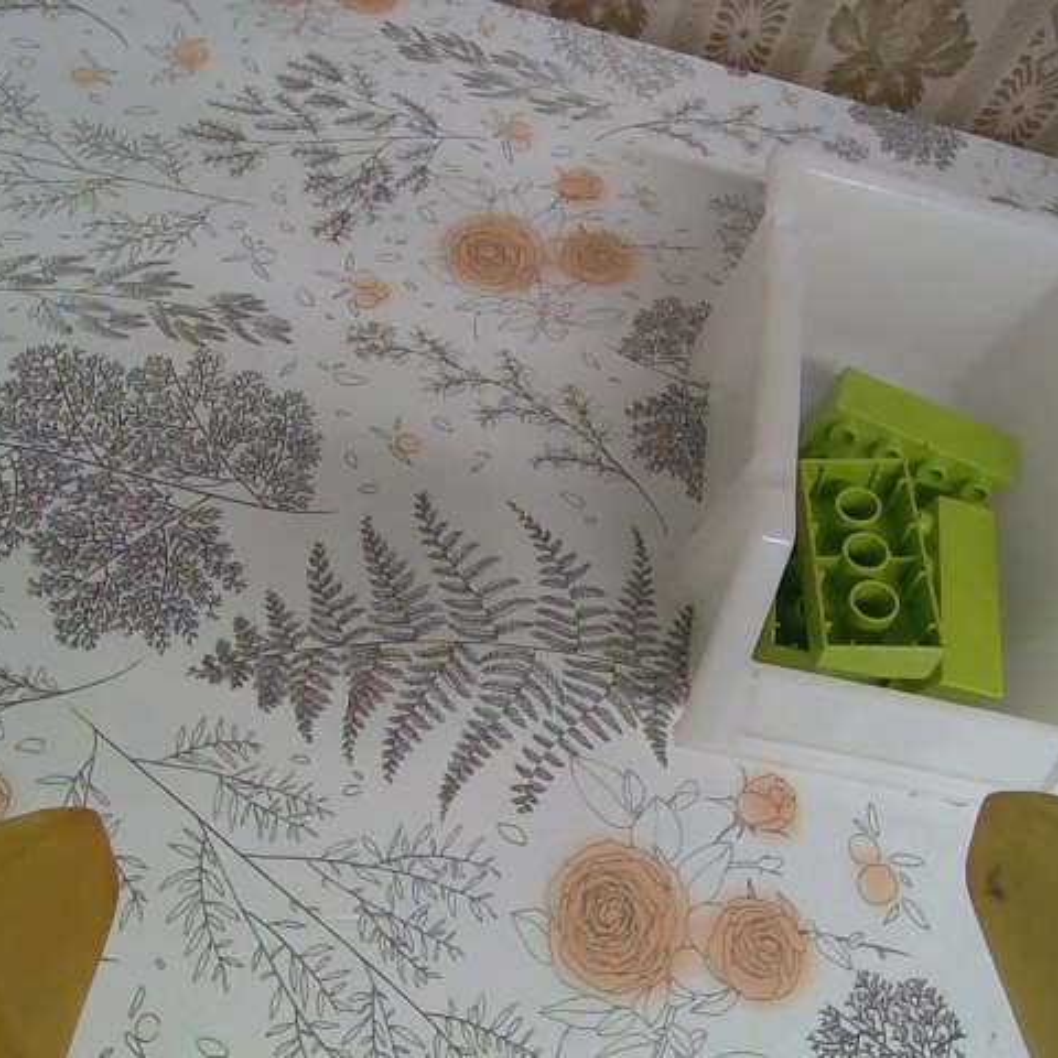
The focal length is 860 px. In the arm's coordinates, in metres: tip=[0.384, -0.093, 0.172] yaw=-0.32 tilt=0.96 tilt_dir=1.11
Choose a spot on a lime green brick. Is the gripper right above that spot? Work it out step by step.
Lime green brick: at (959, 457)
Spot straight below the gripper: (427, 933)
Offset right in the picture: about 0.166 m
Offset up in the picture: about 0.140 m
Picture right, in the arm's axes = (cos(yaw), sin(yaw)) = (cos(-0.32), sin(-0.32)) = (0.949, -0.315)
Picture up, in the arm's axes = (-sin(yaw), cos(yaw)) = (0.315, 0.949)
Move = offset right * picture right + offset up * picture up = 0.166 * (0.949, -0.315) + 0.140 * (0.315, 0.949) = (0.202, 0.081) m
Target = tip + move = (0.384, -0.093) + (0.202, 0.081) = (0.586, -0.012) m
Length of the move = sqrt(0.202^2 + 0.081^2) = 0.218 m
Lined up (within 0.02 m)? 0.218 >= 0.02, so no
